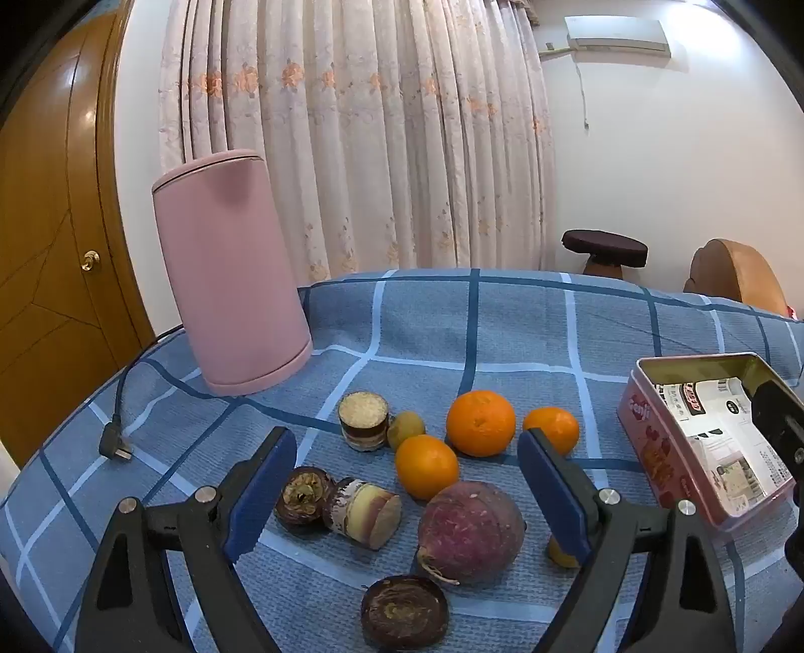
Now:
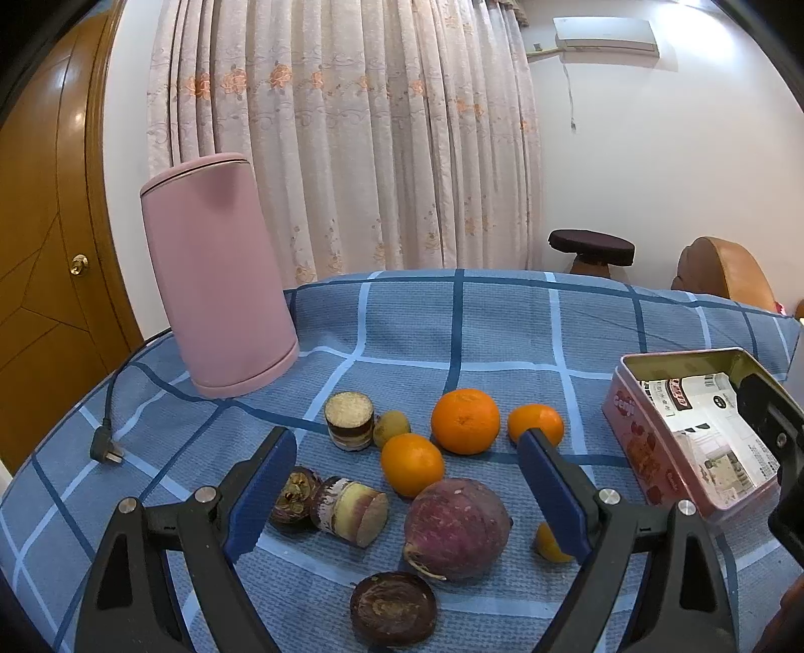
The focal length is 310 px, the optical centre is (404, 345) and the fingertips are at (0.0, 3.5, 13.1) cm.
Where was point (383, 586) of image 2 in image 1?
[395, 589]
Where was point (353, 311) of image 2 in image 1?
[367, 310]
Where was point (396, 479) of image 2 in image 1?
[410, 481]
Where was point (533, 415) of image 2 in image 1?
[549, 418]
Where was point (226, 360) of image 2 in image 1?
[237, 358]
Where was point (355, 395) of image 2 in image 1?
[369, 395]
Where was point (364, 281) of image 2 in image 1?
[378, 280]
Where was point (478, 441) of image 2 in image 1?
[493, 443]
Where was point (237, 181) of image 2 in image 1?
[250, 178]
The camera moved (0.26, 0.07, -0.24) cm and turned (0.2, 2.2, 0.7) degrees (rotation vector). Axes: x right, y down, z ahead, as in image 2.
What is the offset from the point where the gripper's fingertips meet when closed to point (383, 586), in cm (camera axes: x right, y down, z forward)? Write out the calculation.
Match in image 1: (395, 589)
Lens distortion: too large to triangulate
Depth ~ 10.4 cm
Right of the camera ~ -0.9 cm
Down from the camera ~ 10.4 cm
From the fingertips = (right, down, depth) - fingertips = (-0.9, 10.4, 10.4) - (0.0, 3.5, 13.1) = (-0.9, 6.9, -2.7) cm
Between the fingers? no
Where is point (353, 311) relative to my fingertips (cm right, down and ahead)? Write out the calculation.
Match in image 1: (367, 310)
Lens distortion: small
Corrected for the turn = (367, 310) rotated by (-0.2, -2.2, -0.7) degrees = (354, 311)
Disparity in x = 354 - 353 = 1 px, too small to triangulate
Depth ~ 34.4 cm
Right of the camera ~ -5.8 cm
Down from the camera ~ -3.9 cm
From the fingertips = (right, down, depth) - fingertips = (-5.8, -3.9, 34.4) - (0.0, 3.5, 13.1) = (-5.8, -7.4, 21.3) cm
Between the fingers? no
